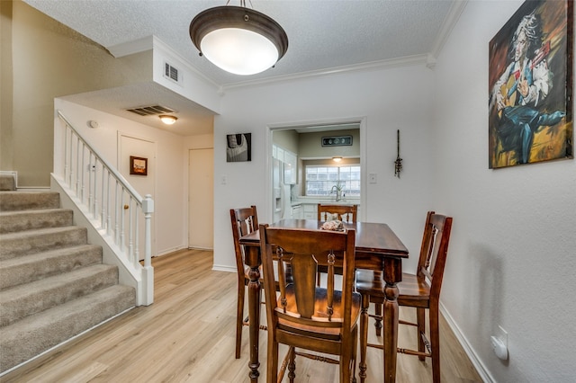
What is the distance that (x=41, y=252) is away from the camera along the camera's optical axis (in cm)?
232

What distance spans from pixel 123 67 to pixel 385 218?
338 cm

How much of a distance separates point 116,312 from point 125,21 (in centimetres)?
268

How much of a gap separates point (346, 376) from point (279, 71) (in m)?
3.14

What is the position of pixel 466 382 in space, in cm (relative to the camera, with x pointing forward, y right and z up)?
(149, 110, -117)

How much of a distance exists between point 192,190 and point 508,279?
15.4 feet

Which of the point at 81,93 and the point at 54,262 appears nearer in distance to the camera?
the point at 54,262

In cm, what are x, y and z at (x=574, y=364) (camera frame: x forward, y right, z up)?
(91, 107, -65)

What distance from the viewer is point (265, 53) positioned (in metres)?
1.51

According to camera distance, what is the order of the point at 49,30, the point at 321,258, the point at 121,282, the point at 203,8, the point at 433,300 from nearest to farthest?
the point at 321,258 < the point at 433,300 < the point at 203,8 < the point at 121,282 < the point at 49,30

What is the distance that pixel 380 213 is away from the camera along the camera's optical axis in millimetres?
2936

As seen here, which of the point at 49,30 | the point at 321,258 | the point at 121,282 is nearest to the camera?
the point at 321,258

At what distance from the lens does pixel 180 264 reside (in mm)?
3791

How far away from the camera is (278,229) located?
103 centimetres

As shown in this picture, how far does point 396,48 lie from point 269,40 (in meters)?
1.89

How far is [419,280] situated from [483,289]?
390 millimetres

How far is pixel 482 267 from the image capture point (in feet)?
5.27

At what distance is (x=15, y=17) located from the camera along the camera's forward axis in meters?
3.13

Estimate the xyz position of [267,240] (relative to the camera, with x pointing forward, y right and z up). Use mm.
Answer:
(1089, -91, -219)

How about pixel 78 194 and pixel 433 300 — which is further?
pixel 78 194

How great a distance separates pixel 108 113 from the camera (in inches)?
139

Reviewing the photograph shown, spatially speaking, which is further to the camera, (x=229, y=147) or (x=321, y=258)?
(x=229, y=147)

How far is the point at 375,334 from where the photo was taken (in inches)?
78.4
